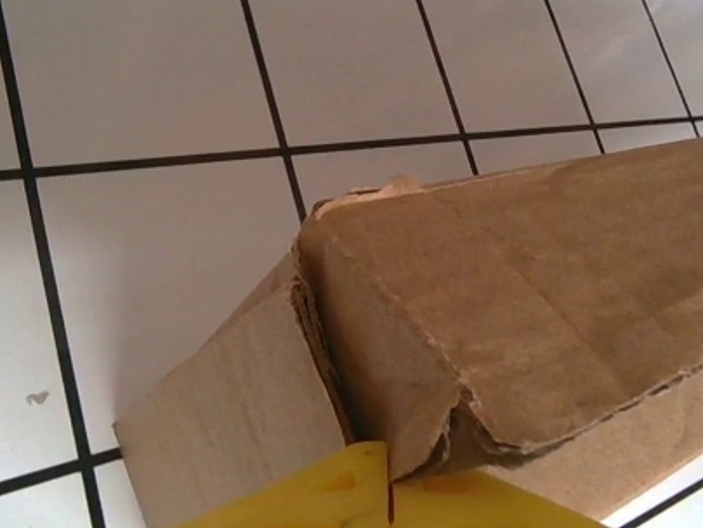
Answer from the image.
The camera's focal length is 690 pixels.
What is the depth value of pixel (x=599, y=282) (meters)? Approx. 0.099 meters.
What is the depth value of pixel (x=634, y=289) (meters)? Approx. 0.099 meters.
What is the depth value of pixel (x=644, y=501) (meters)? Approx. 0.330 meters.
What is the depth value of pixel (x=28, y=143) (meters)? Approx. 0.242 meters.
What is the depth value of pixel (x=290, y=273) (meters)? Approx. 0.104 meters.
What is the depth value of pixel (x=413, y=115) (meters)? Approx. 0.330 meters.
